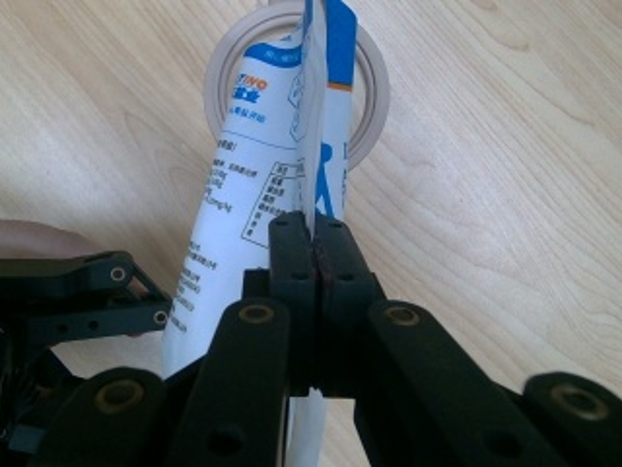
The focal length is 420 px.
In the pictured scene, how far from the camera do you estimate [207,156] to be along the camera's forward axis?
26.7 cm

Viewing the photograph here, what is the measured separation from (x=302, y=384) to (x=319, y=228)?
0.04 metres

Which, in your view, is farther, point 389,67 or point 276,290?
point 389,67

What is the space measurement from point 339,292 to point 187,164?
211 millimetres

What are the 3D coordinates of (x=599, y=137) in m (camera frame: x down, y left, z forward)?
(-0.062, -0.186, 0.291)

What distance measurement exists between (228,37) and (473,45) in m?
0.18

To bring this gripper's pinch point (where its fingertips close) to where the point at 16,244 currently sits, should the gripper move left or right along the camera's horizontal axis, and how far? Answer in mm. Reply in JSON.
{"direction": "left", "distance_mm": 122}

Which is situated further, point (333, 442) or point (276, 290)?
point (333, 442)

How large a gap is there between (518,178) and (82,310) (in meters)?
0.27

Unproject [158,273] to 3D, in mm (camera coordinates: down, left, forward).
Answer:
(26, 99, 267)

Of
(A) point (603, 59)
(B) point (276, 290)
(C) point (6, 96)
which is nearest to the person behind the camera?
(B) point (276, 290)

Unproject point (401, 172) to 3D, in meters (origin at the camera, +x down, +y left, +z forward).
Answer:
(-0.040, -0.057, 0.280)

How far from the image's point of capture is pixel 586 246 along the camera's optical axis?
0.29 m

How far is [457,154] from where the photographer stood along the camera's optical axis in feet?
0.93

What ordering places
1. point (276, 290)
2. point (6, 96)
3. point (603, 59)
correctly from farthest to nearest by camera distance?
point (603, 59), point (6, 96), point (276, 290)

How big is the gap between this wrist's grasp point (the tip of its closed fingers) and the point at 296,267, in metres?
0.03

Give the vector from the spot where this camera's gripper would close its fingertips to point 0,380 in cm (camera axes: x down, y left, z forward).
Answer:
(4.1, 9.8, 1.5)

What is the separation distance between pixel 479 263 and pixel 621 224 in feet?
0.32

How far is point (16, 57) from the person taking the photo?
253 millimetres

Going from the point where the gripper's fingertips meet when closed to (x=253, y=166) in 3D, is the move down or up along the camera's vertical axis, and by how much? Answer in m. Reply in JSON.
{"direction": "up", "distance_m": 0.030}

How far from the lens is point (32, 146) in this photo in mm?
256

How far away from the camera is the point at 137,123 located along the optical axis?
0.26m

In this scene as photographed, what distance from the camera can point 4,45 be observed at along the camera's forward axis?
9.92 inches

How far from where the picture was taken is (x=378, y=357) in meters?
0.07

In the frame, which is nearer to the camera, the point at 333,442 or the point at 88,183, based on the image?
the point at 88,183

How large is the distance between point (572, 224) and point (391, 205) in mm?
119

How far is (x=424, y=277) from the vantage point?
283 mm
